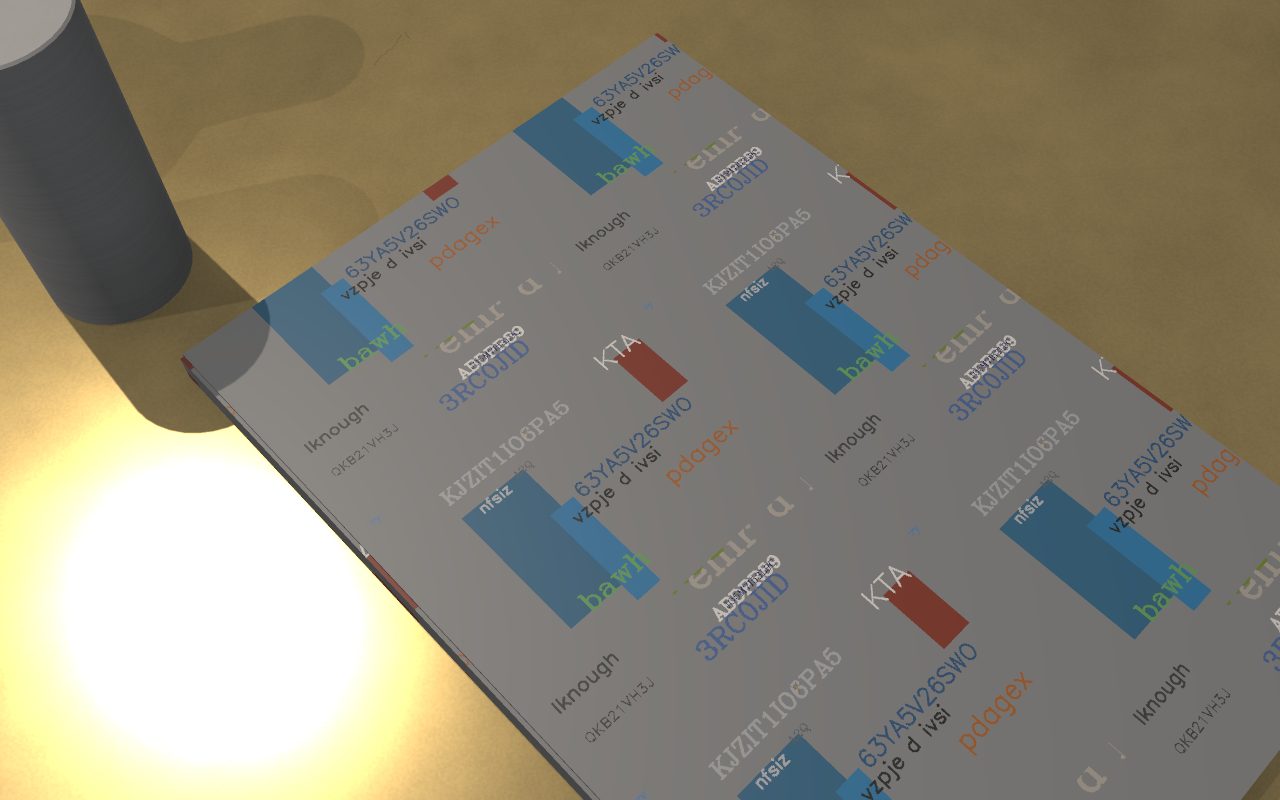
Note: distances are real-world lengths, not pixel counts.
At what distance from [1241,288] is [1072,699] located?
5.32 inches

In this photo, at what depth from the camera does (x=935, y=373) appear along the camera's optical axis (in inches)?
12.54

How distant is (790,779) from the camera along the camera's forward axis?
0.872 ft

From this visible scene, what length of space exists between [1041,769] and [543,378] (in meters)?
0.143

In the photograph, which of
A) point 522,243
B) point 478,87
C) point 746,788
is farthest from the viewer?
point 478,87

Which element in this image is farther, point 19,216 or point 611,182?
point 611,182

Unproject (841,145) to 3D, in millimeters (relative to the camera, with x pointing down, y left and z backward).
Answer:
(-73, -58, -370)

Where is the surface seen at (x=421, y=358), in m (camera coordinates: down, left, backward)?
(-0.010, 0.054, -0.319)

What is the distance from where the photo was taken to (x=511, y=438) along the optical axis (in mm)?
307

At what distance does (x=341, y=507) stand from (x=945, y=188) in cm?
18.7

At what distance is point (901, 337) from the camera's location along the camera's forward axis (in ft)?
1.063

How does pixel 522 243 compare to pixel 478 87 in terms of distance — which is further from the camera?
pixel 478 87

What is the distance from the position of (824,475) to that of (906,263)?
6.8cm

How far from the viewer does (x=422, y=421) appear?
310mm

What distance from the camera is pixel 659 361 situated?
1.048 feet

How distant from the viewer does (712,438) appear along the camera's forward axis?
308mm

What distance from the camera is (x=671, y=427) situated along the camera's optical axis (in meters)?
0.309

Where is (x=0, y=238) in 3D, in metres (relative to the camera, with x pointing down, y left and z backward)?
(-0.044, 0.172, -0.349)

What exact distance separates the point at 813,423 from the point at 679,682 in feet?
0.238

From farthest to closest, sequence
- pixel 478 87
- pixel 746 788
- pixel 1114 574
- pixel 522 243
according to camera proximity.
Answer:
pixel 478 87
pixel 522 243
pixel 1114 574
pixel 746 788

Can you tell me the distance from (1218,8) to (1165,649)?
0.223 m

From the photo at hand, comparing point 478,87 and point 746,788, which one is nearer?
point 746,788

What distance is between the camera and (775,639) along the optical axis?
0.282m
